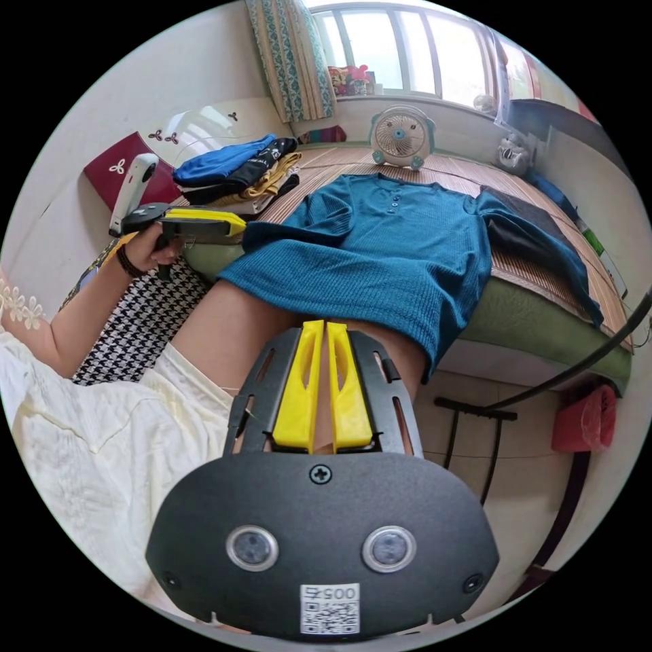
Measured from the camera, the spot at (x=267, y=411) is 0.067 meters away.
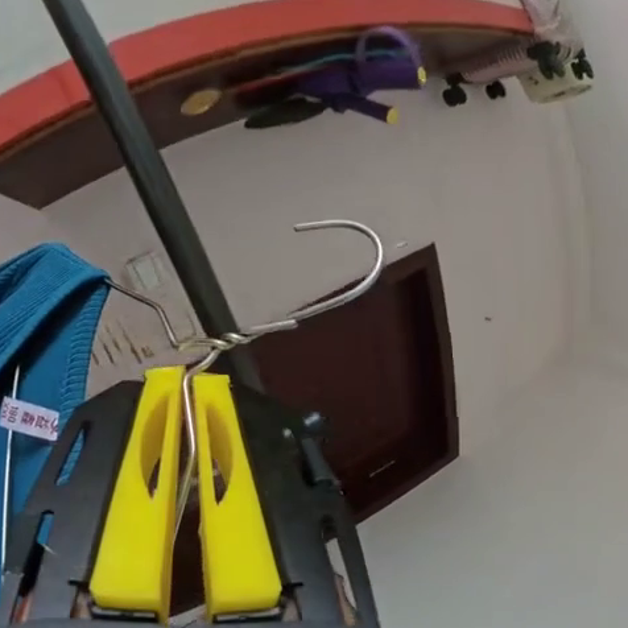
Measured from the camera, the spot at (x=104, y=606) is 0.043 meters away.
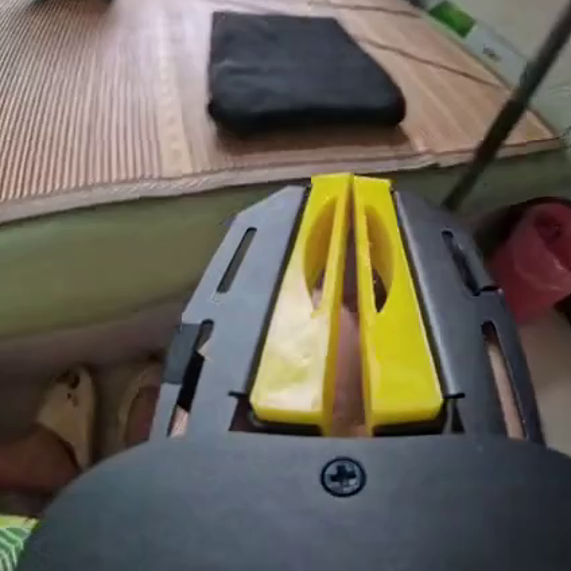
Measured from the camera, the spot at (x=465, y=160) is 0.566 meters away.
